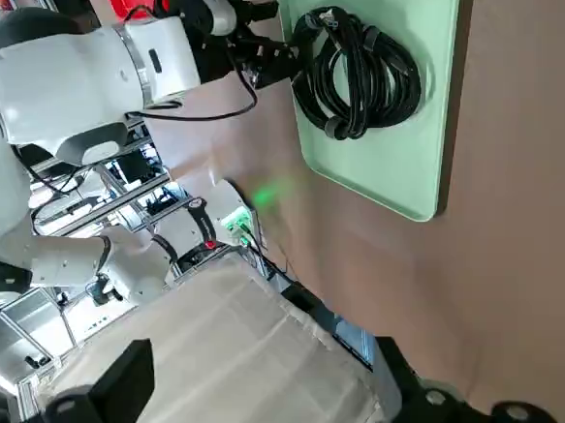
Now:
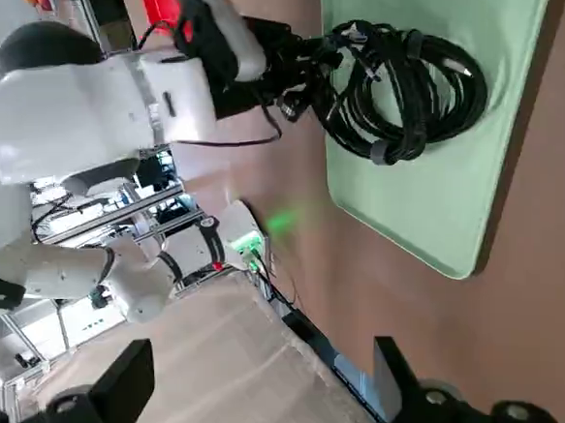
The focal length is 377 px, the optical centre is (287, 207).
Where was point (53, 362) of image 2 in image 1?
[64, 357]
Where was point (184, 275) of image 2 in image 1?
[179, 255]
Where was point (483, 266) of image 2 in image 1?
[443, 207]
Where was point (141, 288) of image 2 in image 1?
[139, 271]
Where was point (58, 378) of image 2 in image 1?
[71, 372]
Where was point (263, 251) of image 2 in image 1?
[251, 225]
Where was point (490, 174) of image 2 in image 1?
[437, 120]
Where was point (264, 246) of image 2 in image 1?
[251, 220]
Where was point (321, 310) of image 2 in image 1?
[311, 274]
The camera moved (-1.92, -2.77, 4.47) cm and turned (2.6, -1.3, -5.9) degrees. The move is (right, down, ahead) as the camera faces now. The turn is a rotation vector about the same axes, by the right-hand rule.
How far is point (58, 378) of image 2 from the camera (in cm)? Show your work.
Same point in image 1: (71, 372)
Lens distortion: small
Corrected for the turn = (71, 372) rotated by (-2.6, 1.3, 5.9) degrees = (61, 367)
Disparity in y = 367 - 378 = -11 px
Pixels from centre = 367 - 207 = 160 px
Depth = (focal length * move down - pixels from centre * move ahead) / disparity = (377 * (-2.77) - 160 * 4.47) / (-11) = (-1044.29 - 715.2) / (-11) = -1759.49 / (-11) = 160.0 cm
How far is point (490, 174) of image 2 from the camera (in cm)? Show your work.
Same point in image 1: (437, 120)
Lens distortion: small
Corrected for the turn = (437, 120) rotated by (-2.6, 1.3, 5.9) degrees = (453, 153)
Disparity in x = 453 - 490 = -37 px
Pixels from centre = 453 - 287 = 166 px
Depth = (focal length * move right - pixels from centre * move ahead) / disparity = (377 * (-1.92) - 166 * 4.47) / (-37) = (-723.84 - 742.02) / (-37) = -1465.86 / (-37) = 39.6 cm
